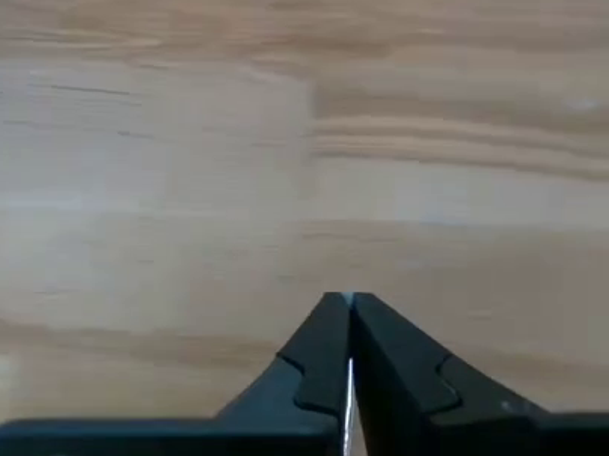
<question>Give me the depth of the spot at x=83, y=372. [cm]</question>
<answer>Around 14.6 centimeters.</answer>
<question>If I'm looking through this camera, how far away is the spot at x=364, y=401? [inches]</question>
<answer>Around 3.4 inches.</answer>
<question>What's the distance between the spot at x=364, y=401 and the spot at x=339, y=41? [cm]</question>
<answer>Around 9.8 centimeters.</answer>
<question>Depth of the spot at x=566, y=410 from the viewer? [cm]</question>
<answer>Around 13.6 centimeters.</answer>
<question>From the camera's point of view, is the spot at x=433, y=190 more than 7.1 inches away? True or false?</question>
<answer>False.</answer>
